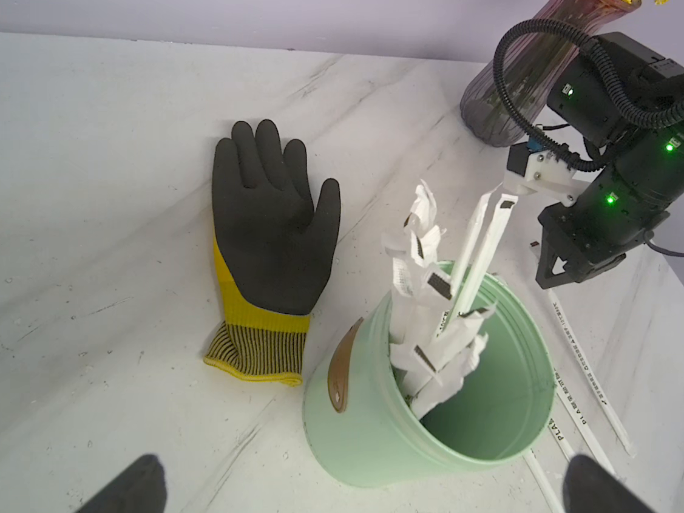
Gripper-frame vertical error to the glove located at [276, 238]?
The up/down offset of the glove located at [276, 238] from the tool axis, in the gripper frame, is 7.0 centimetres down.
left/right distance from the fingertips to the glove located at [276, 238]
About 8.3 centimetres to the left, I think.
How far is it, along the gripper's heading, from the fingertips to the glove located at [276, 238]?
Roughly 26.5 centimetres.
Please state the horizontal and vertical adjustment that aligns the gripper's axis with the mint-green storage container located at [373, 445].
It's 0.2 centimetres to the right and 10.6 centimetres down.
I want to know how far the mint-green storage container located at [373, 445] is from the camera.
22.7 centimetres from the camera.
